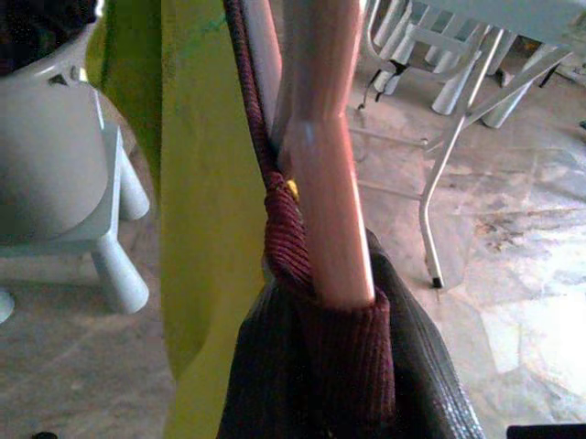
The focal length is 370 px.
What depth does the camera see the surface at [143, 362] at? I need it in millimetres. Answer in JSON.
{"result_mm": 790}
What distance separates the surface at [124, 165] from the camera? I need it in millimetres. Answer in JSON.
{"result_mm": 829}
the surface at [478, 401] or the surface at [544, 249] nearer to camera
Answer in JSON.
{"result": "surface at [478, 401]"}
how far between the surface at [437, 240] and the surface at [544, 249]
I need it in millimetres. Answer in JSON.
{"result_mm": 386}
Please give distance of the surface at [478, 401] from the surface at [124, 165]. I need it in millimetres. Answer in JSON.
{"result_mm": 998}
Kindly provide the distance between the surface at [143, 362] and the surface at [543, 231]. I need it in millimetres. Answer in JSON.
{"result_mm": 1269}
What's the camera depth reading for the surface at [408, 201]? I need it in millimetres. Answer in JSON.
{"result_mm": 1177}
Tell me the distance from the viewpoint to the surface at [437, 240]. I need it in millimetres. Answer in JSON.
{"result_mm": 1112}
